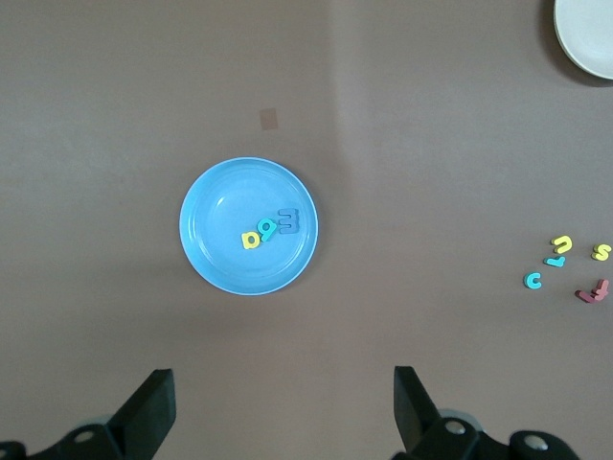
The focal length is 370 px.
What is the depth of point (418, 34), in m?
0.52
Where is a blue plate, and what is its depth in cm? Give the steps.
Position in the image: (215, 260)
Edges: (199, 177), (298, 275)
Apparent size = √((298 − 199)² + (275 − 177)²) = 139 px
Physical size ≈ 19.8 cm
Distance from the camera = focal length × physical size / apparent size = 370 × 19.8 / 139 = 52.7 cm
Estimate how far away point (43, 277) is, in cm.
56.5
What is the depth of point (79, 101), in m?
0.53
